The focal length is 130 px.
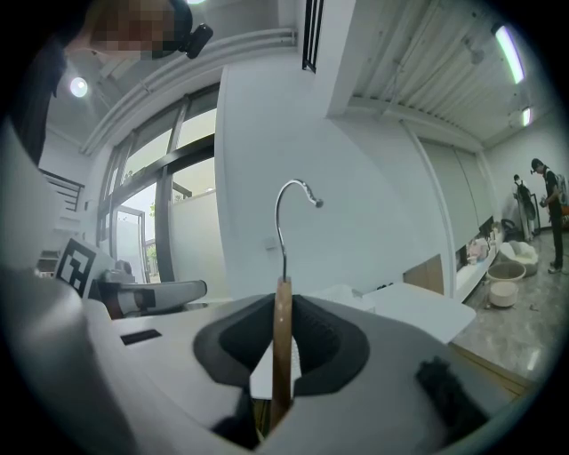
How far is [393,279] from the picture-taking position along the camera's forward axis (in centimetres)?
94.3

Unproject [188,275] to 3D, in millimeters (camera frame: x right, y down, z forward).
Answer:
(-1158, 557, 1314)

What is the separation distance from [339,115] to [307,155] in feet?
2.213

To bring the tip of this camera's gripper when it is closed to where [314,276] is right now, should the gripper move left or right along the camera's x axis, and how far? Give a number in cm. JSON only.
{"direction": "right", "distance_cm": 21.1}

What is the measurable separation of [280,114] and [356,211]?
1.216 meters

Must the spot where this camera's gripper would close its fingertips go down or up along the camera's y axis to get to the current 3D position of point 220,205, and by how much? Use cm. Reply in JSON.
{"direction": "up", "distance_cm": 23.9}

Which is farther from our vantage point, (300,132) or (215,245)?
(215,245)

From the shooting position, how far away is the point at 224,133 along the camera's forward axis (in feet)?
3.651

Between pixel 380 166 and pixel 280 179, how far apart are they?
0.961 m

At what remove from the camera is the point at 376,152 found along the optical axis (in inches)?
42.61

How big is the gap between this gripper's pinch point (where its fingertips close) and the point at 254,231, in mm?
926

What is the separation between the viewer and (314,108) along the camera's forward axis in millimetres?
1138

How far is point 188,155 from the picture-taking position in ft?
4.524

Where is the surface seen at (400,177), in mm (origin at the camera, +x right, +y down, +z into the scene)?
(1134, -512, 1055)

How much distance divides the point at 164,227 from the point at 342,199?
6.449 feet

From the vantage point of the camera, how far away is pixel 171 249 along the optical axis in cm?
132.4

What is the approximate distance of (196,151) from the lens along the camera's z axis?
1366mm

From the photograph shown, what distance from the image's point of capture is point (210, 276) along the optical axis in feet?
4.276

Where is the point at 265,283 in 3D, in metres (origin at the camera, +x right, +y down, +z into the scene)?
(-0.162, 0.418, 0.957)

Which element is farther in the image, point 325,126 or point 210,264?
point 210,264

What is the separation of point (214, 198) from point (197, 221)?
1.083ft

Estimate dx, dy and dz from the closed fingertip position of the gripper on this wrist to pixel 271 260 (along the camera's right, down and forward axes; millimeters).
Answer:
(-107, 189, 871)

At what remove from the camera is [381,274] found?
3.119ft

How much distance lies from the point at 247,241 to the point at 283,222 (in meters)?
0.306
